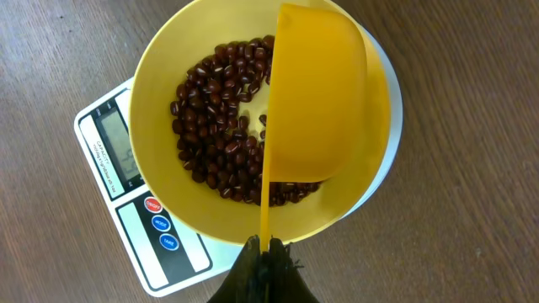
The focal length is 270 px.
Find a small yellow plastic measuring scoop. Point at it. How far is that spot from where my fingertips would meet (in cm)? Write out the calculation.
Where the fingertips would meet: pixel (266, 251), depth ≈ 9.5 cm
Small yellow plastic measuring scoop: pixel (318, 70), depth ≈ 9.6 cm
Forward = object depth - fingertip depth = 9.6 - 9.5 = 0.1 cm
Right of the fingertips ≈ 1.8 cm
Down from the fingertips ≈ -6.3 cm
Total distance = sqrt(forward^2 + right^2 + down^2) = sqrt(0.1^2 + 1.8^2 + (-6.3)^2) = 6.6 cm
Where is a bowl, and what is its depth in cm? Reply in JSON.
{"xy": [214, 22], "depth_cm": 14.0}
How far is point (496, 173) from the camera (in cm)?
18.7
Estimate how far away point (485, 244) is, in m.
0.187
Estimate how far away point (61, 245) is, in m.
0.224
